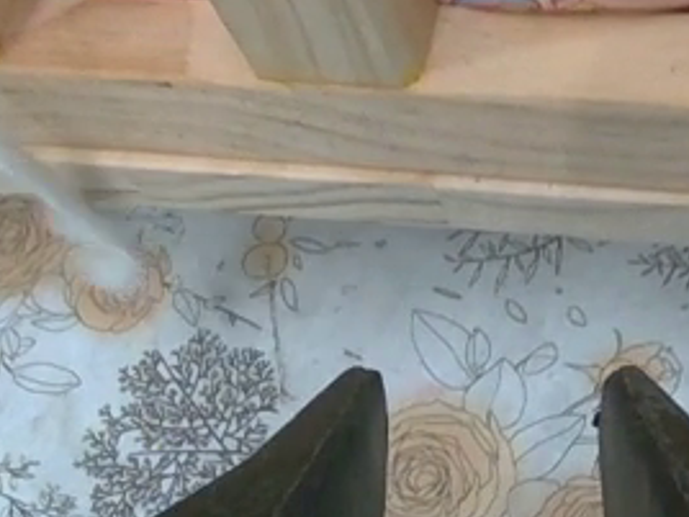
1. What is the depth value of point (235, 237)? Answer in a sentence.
The depth of point (235, 237) is 12.3 inches.
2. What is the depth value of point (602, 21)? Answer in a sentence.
The depth of point (602, 21) is 6.2 inches.
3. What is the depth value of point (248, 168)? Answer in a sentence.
The depth of point (248, 168) is 7.8 inches.
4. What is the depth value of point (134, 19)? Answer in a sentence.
The depth of point (134, 19) is 7.3 inches.
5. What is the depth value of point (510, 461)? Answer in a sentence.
The depth of point (510, 461) is 10.3 inches.
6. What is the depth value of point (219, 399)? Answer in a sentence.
The depth of point (219, 399) is 11.5 inches.
